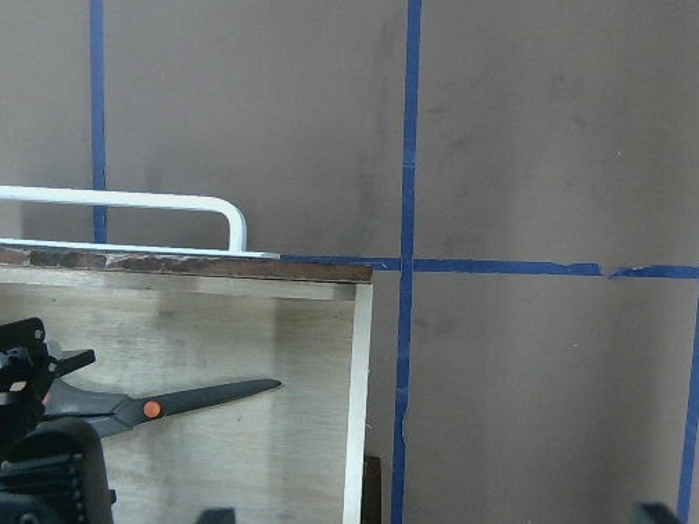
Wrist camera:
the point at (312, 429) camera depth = 0.397 m.
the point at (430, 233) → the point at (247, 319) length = 0.177 m.
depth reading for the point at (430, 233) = 0.506 m.
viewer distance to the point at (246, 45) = 0.501 m.
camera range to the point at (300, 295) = 0.357 m.
